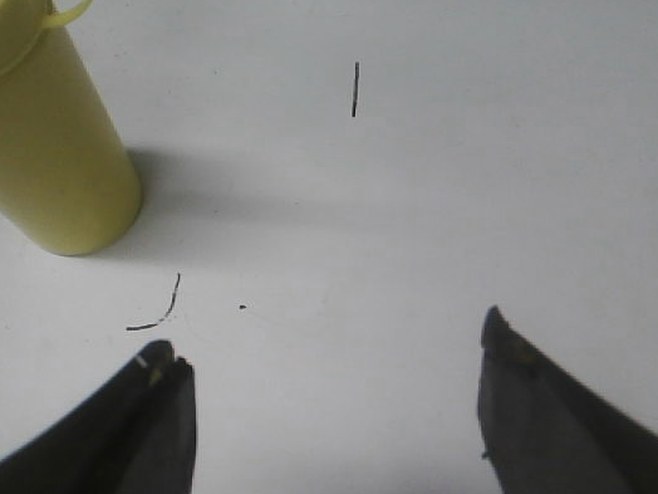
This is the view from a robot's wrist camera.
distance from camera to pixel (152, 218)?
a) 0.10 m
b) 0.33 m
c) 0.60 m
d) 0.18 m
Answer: b) 0.33 m
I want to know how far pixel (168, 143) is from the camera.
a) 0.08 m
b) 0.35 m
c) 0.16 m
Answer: b) 0.35 m
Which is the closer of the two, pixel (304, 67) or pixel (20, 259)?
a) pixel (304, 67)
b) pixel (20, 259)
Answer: b) pixel (20, 259)
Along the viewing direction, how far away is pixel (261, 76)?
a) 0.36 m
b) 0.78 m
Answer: a) 0.36 m
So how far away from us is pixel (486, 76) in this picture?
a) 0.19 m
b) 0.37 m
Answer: b) 0.37 m
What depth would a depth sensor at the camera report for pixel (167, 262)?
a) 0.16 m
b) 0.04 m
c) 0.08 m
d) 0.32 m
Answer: d) 0.32 m
